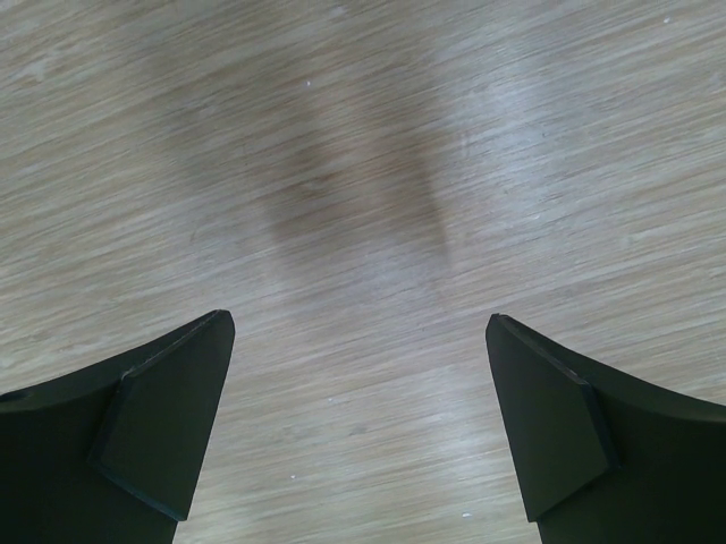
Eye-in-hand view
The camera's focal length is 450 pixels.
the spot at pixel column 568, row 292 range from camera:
186 millimetres.
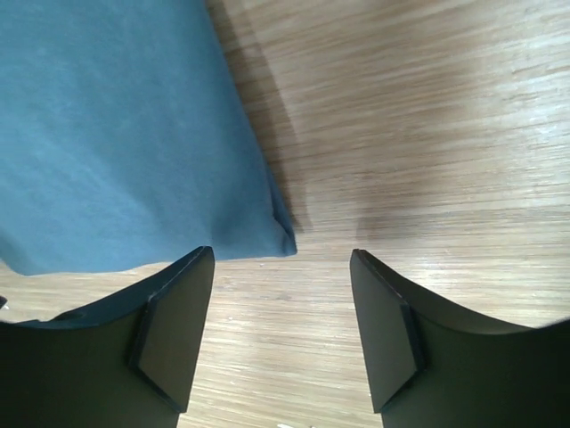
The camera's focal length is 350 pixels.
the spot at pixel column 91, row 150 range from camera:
147 millimetres.
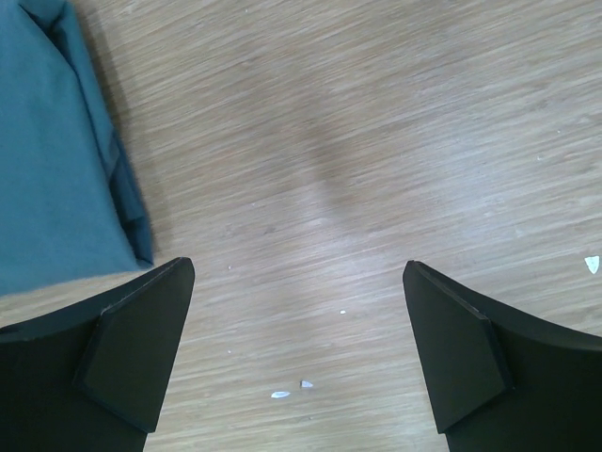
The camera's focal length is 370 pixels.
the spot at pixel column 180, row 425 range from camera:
366 millimetres.
